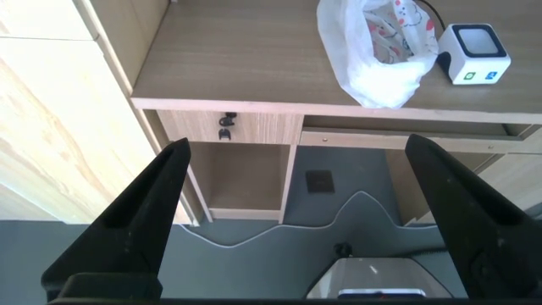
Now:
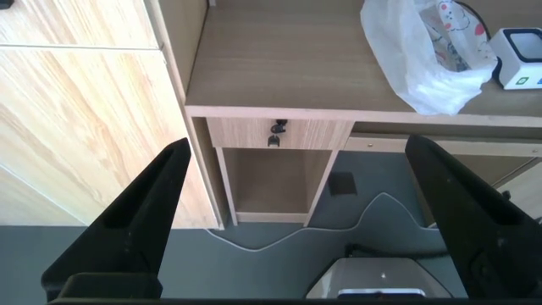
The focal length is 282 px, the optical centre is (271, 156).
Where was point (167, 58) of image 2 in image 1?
[104, 49]
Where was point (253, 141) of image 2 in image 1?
[207, 135]
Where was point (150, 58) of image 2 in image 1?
[86, 49]
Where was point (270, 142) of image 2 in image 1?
[221, 136]
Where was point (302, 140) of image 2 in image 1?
[256, 134]
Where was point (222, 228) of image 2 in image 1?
[196, 224]
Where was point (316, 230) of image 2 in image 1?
[291, 227]
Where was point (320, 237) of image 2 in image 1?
[294, 234]
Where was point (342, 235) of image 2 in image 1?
[316, 233]
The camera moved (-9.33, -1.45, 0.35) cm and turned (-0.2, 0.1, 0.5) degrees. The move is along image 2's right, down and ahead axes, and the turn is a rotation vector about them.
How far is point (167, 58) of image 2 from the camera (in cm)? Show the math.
Same point in image 1: (104, 49)
Lens distortion: small
Corrected for the turn = (104, 49) rotated by (0.2, -0.1, -0.5) degrees = (102, 49)
Disparity in x = 102 − 167 = -65 px
Pixels from centre = 102 − 271 = -169 px
Depth = (focal length × move right − pixels from centre × move ahead) ÷ disparity = (282 × (-9.33) − (-169) × 0.35) ÷ (-65) = (-2631.06 − (-59.15)) ÷ (-65) = -2571.91 ÷ (-65) = 39.6 cm
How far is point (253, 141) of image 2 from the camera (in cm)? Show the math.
Same point in image 1: (207, 135)
Lens distortion: small
Corrected for the turn = (207, 135) rotated by (0.2, -0.1, -0.5) degrees = (206, 135)
Disparity in x = 206 − 253 = -47 px
Pixels from centre = 206 − 271 = -65 px
Depth = (focal length × move right − pixels from centre × move ahead) ÷ disparity = (282 × (-9.33) − (-65) × 0.35) ÷ (-47) = (-2631.06 − (-22.75)) ÷ (-47) = -2608.31 ÷ (-47) = 55.5 cm
